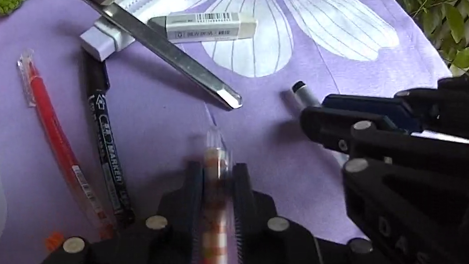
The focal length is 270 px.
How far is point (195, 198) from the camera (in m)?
0.092
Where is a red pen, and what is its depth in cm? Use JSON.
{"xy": [52, 124], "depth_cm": 12.8}
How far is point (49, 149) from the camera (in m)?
0.127
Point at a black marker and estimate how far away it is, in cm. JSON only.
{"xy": [107, 133], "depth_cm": 12.7}
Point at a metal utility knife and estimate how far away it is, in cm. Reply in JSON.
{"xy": [158, 45], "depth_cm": 14.1}
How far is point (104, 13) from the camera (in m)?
0.139
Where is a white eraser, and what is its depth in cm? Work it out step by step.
Pixel: (204, 27)
Opposite edges: (159, 29), (256, 23)
Size in pixels = √((256 - 159)² + (29 - 23)²) = 97 px
Real size ≈ 5.8 cm
Distance from the camera = focal length × real size / size in pixels = 270 × 5.8 / 97 = 16.1 cm
